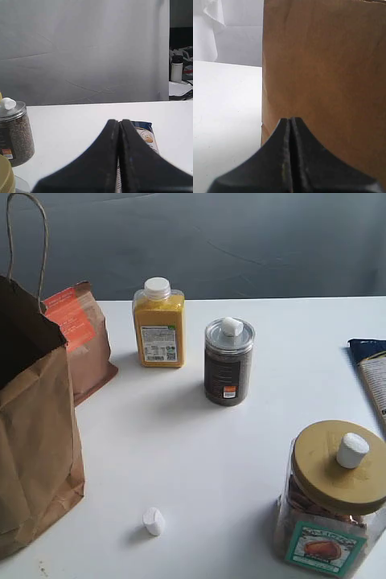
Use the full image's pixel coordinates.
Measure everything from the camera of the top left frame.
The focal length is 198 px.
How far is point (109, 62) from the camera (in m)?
0.91
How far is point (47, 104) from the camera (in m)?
0.98
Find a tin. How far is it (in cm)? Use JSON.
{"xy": [19, 138], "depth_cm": 41.8}
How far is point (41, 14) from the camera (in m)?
0.83
